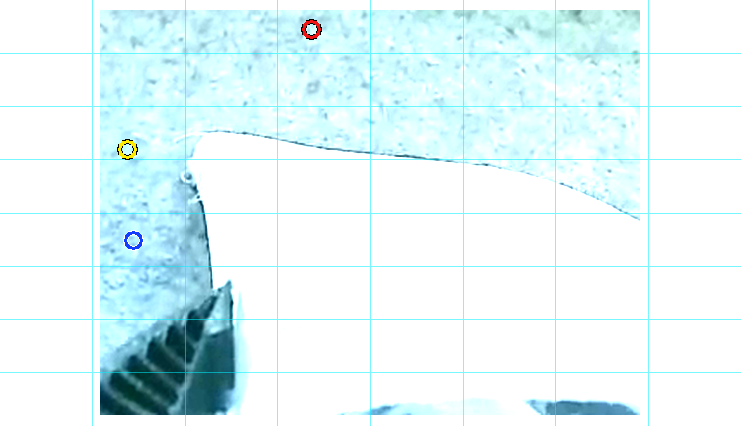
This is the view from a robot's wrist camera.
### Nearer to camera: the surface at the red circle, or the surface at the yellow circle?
surface at the yellow circle

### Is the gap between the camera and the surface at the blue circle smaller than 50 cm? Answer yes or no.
Yes.

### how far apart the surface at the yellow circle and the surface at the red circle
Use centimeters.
10.0

